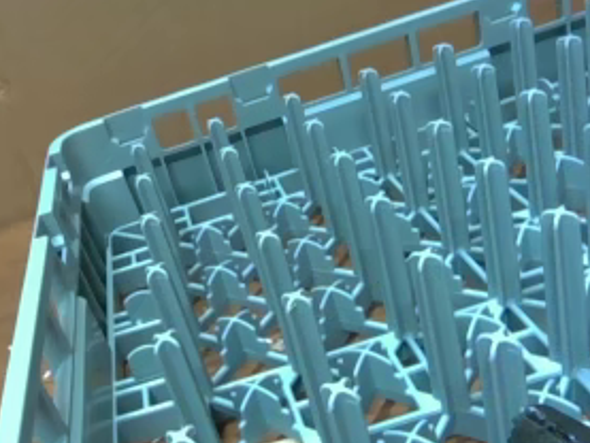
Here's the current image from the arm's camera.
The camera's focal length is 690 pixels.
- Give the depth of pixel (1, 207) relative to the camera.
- Roughly 60.7 centimeters.
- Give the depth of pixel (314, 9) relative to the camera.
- Roughly 57.7 centimeters.
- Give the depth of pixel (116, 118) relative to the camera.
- Roughly 48.0 centimeters.
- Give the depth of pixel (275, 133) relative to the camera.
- Roughly 51.5 centimeters.
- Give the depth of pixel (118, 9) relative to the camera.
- Roughly 54.4 centimeters.
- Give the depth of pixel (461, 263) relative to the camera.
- Roughly 40.0 centimeters.
